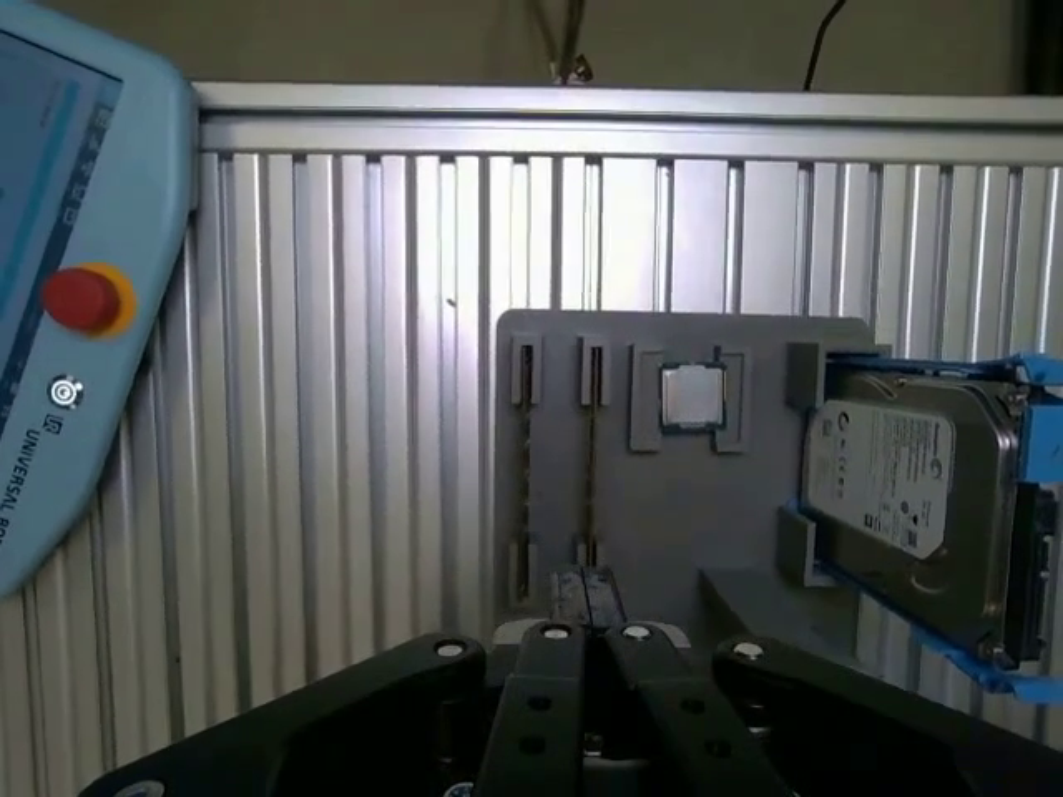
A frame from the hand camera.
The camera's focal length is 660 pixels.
Question: Need depth of the ram from the camera. Measure in cm. A rough figure will do. Tell me briefly.
Answer: Roughly 36 centimetres from the viewpoint.

Question: Tell me how far it is between the processor chip at (693, 397) and the ram at (593, 474). Measure in cm. A rough figure will do. Tell me briefly.
Answer: Straight line: 7 centimetres.

Question: How far from the camera would you say the hard drive is, in cm? A rough figure will do. Tell me briefly.
Answer: 27 centimetres or so.

Question: Determine the physical width of the processor chip. Measure in cm. A rough figure will do. Tell me briefly.
Answer: I'd estimate 3 centimetres.

